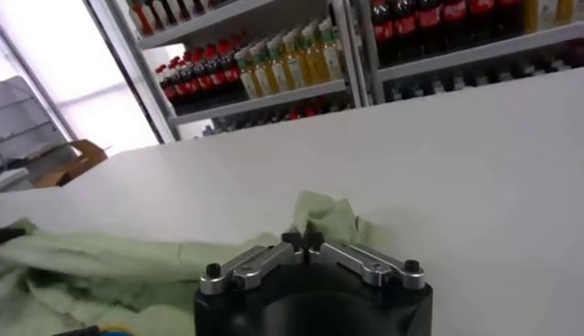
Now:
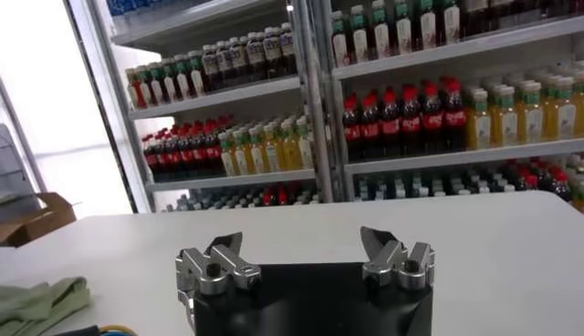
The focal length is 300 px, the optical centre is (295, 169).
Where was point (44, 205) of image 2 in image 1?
[79, 153]
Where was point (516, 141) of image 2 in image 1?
out of view
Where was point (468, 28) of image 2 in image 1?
out of view
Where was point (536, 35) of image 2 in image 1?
out of view
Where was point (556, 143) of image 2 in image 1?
out of view
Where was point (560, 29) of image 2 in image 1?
out of view
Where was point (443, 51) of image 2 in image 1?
out of view
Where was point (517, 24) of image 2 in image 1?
out of view
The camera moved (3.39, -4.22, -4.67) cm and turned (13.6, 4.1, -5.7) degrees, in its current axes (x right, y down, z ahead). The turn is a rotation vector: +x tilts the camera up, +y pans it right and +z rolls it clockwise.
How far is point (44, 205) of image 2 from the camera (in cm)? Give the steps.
Match in image 1: (79, 153)
Lens distortion: small
With the camera's turn undone = (79, 153) rotated by (-13.6, -4.1, 5.7) degrees = (42, 202)
Disparity in y = 202 - 205 = -3 px, too small to triangulate
Estimated depth: about 219.1 cm
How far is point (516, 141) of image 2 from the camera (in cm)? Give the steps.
Match in image 1: out of view, so can't triangulate
Estimated depth: about 94.8 cm
